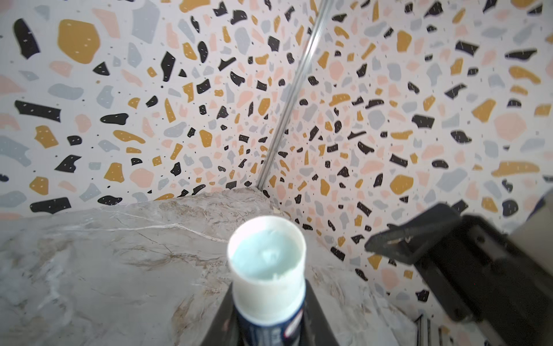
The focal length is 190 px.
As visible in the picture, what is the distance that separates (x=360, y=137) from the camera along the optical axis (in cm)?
67.7

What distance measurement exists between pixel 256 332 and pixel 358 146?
2.330 ft

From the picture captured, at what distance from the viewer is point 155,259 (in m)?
0.412

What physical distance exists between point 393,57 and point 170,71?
651 mm

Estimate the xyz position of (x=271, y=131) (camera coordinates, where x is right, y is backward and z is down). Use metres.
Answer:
(-0.005, -0.824, -0.203)

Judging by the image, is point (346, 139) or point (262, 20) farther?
point (346, 139)

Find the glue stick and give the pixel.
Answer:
(268,263)

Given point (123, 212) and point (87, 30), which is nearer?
point (87, 30)

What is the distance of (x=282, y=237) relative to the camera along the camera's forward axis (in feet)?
0.202

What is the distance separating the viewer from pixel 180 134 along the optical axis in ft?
1.823

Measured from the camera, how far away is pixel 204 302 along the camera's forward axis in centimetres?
37.8

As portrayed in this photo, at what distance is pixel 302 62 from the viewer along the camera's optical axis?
742 mm

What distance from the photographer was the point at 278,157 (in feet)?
2.879

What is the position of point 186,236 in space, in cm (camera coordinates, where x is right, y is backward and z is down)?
(-22.0, -49.6, 13.0)

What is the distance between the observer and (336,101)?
0.714 meters

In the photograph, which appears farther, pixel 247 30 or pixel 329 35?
pixel 329 35

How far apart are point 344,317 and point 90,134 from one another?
699 millimetres

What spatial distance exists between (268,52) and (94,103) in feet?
1.597
